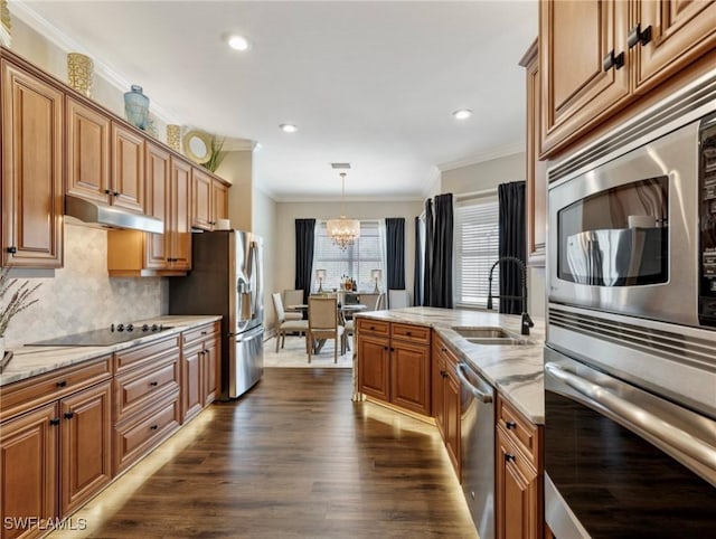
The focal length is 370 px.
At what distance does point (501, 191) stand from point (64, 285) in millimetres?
4220

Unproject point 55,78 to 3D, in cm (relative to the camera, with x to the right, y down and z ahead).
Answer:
(-168, -106, 207)

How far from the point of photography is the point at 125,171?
274cm

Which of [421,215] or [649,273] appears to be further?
[421,215]

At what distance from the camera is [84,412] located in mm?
1985

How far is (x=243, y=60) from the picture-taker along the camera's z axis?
271 cm

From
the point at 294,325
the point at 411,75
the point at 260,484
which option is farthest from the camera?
the point at 294,325

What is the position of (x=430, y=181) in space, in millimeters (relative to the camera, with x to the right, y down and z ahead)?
(1191, -1450, 6141)

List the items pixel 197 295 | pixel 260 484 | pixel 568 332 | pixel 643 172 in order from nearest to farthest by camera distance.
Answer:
pixel 643 172, pixel 568 332, pixel 260 484, pixel 197 295

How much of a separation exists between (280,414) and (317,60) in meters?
2.99

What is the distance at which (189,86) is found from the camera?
3100mm

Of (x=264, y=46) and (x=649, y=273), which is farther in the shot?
(x=264, y=46)

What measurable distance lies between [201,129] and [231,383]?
2.71 meters

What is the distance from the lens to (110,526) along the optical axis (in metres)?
1.95

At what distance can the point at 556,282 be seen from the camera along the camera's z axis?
100cm

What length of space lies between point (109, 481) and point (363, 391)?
2128 mm

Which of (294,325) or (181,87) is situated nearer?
(181,87)

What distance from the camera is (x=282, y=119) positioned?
12.3 ft

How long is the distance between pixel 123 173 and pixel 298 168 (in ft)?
10.0

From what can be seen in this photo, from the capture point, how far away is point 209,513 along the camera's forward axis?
2.05 m

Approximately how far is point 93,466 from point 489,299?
113 inches

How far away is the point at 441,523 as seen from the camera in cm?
197

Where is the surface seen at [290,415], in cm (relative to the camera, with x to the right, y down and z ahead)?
(-62, 135, 343)
